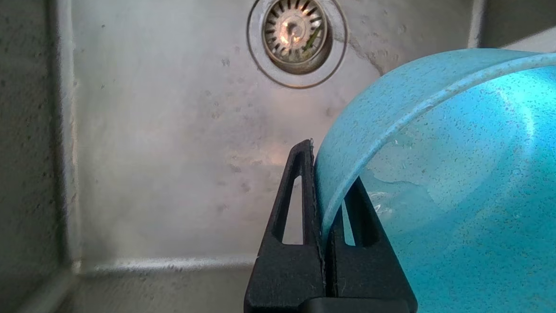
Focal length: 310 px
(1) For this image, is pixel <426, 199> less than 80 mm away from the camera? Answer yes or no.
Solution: No
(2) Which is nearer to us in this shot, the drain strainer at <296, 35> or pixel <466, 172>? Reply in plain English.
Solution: Of the drain strainer at <296, 35> and pixel <466, 172>, the one in front from the camera's view is pixel <466, 172>.
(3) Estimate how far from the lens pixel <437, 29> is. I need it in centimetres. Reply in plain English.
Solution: The z-distance from the camera to pixel <437, 29> is 38.4 cm.
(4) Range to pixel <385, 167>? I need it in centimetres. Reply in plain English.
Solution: The distance between the lens and pixel <385, 167> is 17.0 cm.
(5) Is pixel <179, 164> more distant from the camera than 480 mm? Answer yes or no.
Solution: No
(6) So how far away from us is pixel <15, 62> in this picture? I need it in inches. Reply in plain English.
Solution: Along the camera's viewing axis, pixel <15, 62> is 9.7 in out.
